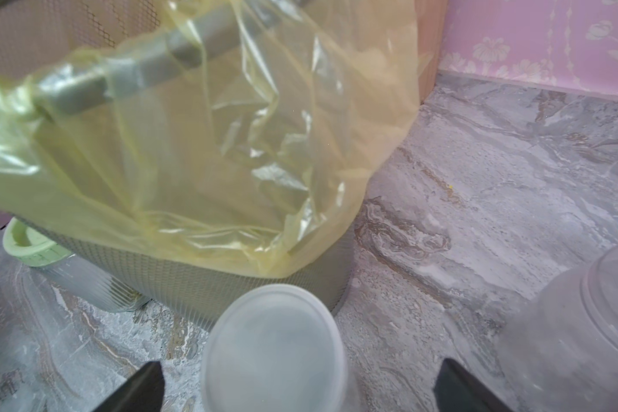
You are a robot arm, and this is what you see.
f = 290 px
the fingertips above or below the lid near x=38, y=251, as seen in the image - below
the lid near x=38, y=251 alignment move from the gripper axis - 209mm left / 43mm down
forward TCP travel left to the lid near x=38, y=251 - 131mm
